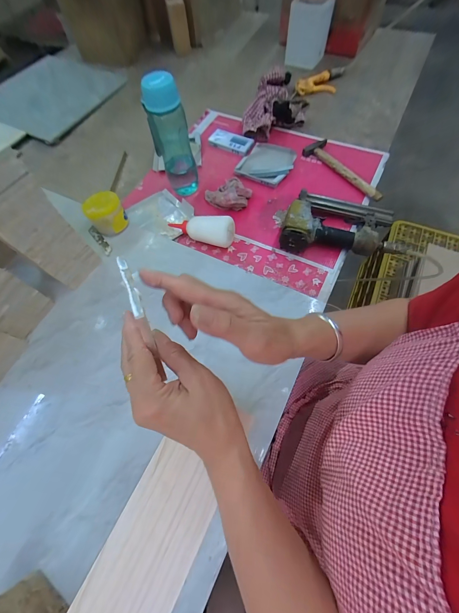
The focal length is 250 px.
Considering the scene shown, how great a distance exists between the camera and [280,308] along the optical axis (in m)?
0.49

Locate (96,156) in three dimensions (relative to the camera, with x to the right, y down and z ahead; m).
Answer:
(-0.392, -0.441, 0.734)

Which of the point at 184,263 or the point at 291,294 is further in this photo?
the point at 184,263

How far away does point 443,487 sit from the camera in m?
0.16

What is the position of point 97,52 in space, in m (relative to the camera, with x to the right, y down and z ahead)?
(-0.513, -0.991, 0.972)

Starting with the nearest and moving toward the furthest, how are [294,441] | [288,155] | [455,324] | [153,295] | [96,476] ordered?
[455,324], [96,476], [294,441], [153,295], [288,155]

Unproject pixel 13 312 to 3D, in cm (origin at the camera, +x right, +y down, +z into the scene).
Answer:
(-38.1, 1.0, 43.9)

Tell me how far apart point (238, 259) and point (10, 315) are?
17.22 inches

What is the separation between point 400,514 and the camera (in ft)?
0.55

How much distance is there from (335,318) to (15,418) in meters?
0.54

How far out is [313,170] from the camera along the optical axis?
658 millimetres

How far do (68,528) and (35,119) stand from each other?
1116mm

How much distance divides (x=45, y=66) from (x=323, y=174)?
113.5 centimetres

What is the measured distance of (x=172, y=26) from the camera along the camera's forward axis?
96.2 cm

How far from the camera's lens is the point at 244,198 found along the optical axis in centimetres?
60.9

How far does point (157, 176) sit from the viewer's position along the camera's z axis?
70.1cm

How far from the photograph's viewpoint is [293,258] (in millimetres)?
544

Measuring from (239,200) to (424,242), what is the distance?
86.5cm

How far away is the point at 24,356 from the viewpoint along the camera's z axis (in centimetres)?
46.8

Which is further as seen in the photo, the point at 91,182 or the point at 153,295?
the point at 91,182

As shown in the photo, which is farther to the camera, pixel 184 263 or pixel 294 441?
pixel 184 263

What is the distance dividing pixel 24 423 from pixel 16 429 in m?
0.01

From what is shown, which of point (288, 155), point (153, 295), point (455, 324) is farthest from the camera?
point (288, 155)
